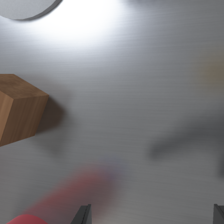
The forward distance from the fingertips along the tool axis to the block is 4.0 centimetres.
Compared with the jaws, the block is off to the left.
